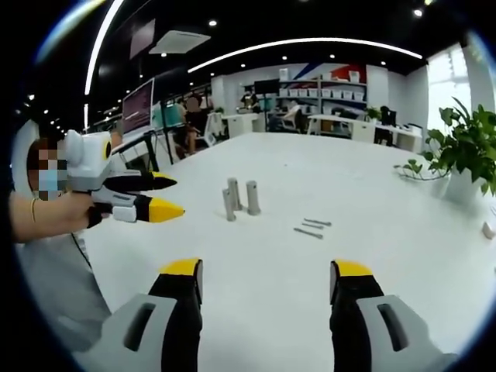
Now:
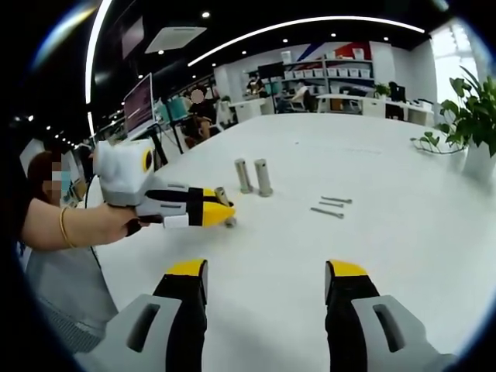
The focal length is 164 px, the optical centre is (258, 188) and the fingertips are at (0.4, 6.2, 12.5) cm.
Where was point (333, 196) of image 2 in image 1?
[314, 219]
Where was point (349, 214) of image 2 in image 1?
[329, 235]
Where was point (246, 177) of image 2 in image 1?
[237, 196]
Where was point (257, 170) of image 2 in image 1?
[248, 191]
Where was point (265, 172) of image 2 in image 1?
[255, 193]
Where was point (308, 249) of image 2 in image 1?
[290, 265]
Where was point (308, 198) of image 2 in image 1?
[293, 217]
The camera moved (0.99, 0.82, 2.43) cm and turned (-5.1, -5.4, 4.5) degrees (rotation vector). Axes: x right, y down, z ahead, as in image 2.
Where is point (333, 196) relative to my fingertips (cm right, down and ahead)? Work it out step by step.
Match in image 1: (314, 219)
Lens distortion: small
Corrected for the turn = (314, 219) rotated by (5.1, 5.4, -4.5) degrees = (333, 200)
Disparity in y = 200 - 196 = 4 px, too small to triangulate
Depth: about 25.2 cm
Right of the camera: about 12.4 cm
Down from the camera: about 1.3 cm
Offset = (right, down, depth) - fingertips = (12.4, 1.3, 25.2) - (0.4, 6.2, 12.5) = (12.0, -4.9, 12.7) cm
Between the fingers? no
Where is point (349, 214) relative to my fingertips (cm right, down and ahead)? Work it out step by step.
Match in image 1: (329, 235)
Lens distortion: too large to triangulate
Depth: about 21.2 cm
Right of the camera: about 13.4 cm
Down from the camera: about 3.8 cm
Offset = (right, down, depth) - fingertips = (13.4, 3.8, 21.2) - (0.4, 6.2, 12.5) = (13.0, -2.4, 8.7) cm
Between the fingers? no
